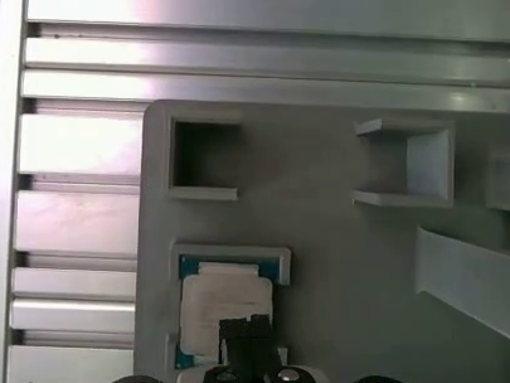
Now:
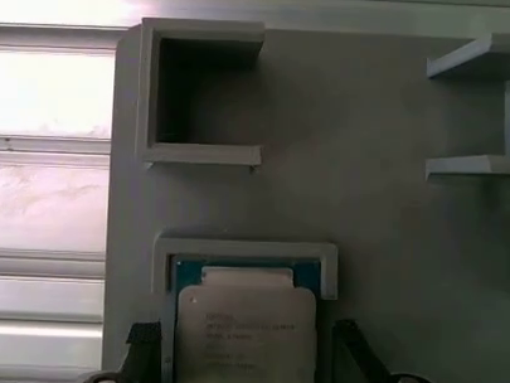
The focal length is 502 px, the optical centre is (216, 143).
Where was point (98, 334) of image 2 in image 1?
[130, 309]
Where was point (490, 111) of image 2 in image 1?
[396, 157]
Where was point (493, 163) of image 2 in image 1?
[382, 199]
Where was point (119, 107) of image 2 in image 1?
[145, 156]
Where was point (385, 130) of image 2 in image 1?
[325, 170]
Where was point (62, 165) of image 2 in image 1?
[106, 194]
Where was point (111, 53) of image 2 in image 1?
[139, 117]
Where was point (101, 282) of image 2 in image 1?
[132, 274]
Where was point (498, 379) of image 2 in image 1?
[400, 338]
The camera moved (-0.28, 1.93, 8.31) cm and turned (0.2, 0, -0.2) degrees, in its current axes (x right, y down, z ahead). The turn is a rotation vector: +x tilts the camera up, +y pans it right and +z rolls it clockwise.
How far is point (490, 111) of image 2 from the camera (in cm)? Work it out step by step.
In image 1: (396, 157)
Lens distortion: small
Corrected for the turn = (396, 157) rotated by (-0.2, 0, 0.2) degrees = (396, 159)
Disparity in x = 396 - 490 = -94 px
Pixels from centre = 396 - 216 = 180 px
Depth = (focal length × move right - pixels from centre × move ahead) / disparity = (502 × (-0.28) - 180 × 8.31) / (-94) = (-140.56 - 1495.8) / (-94) = -1636.36 / (-94) = 17.4 cm
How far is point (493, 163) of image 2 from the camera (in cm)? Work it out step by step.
In image 1: (382, 199)
Lens distortion: small
Corrected for the turn = (382, 199) rotated by (-0.2, 0, 0.2) degrees = (382, 201)
Disparity in x = 382 - 493 = -111 px
Pixels from centre = 382 - 216 = 166 px
Depth = (focal length × move right - pixels from centre × move ahead) / disparity = (502 × (-0.28) - 166 × 8.31) / (-111) = (-140.56 - 1379.46) / (-111) = -1520.02 / (-111) = 13.7 cm
